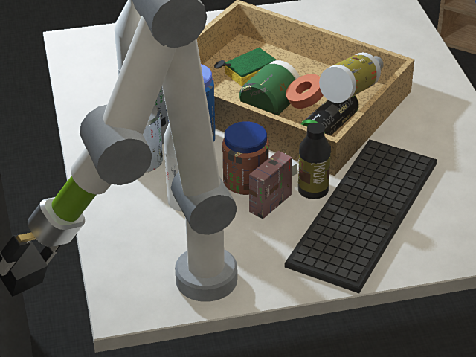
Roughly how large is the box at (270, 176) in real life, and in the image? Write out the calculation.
Real size ≈ 9.3 cm
Endpoints: (270, 157), (270, 211)
Size in pixels = 211 − 157 = 54 px
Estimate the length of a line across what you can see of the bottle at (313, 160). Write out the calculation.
Real size ≈ 5.1 cm
Endpoints: (299, 160), (330, 161)
Size in pixels = √((330 − 299)² + (161 − 160)²) = 31 px
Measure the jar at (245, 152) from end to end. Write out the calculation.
Real size ≈ 12.5 cm
Endpoints: (245, 121), (245, 194)
Size in pixels = 194 − 121 = 73 px
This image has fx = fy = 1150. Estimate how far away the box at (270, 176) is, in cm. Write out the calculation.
Depth = focal length × real size ÷ size in pixels = 1150 × 9.3 ÷ 54 = 198.1 cm
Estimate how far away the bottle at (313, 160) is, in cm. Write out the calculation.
Depth = focal length × real size ÷ size in pixels = 1150 × 5.1 ÷ 31 = 189.2 cm
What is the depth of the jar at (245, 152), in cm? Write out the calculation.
Depth = focal length × real size ÷ size in pixels = 1150 × 12.5 ÷ 73 = 196.9 cm
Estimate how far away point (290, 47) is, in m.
2.32
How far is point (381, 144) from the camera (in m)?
2.07
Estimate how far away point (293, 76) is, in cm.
213.3
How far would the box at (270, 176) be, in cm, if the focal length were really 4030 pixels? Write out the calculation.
Depth = focal length × real size ÷ size in pixels = 4030 × 9.3 ÷ 54 = 694.1 cm
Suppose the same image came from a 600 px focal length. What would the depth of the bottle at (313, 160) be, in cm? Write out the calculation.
Depth = focal length × real size ÷ size in pixels = 600 × 5.1 ÷ 31 = 98.7 cm
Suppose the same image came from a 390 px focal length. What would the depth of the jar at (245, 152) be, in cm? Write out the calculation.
Depth = focal length × real size ÷ size in pixels = 390 × 12.5 ÷ 73 = 66.8 cm
